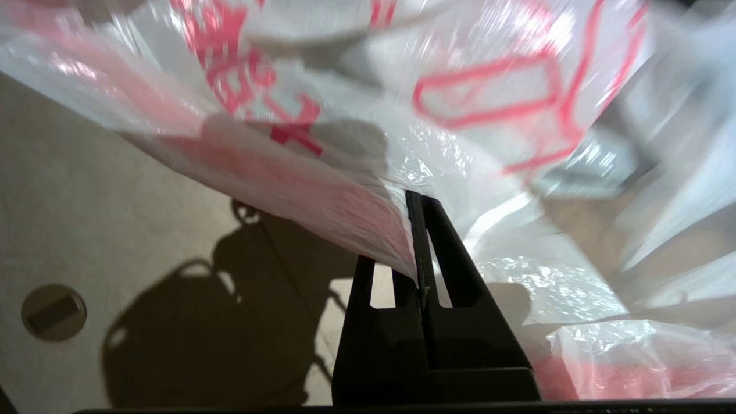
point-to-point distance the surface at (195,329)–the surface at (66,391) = 5.9 inches
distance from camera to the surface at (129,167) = 14.8 inches
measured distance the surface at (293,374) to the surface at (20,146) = 14.0 inches
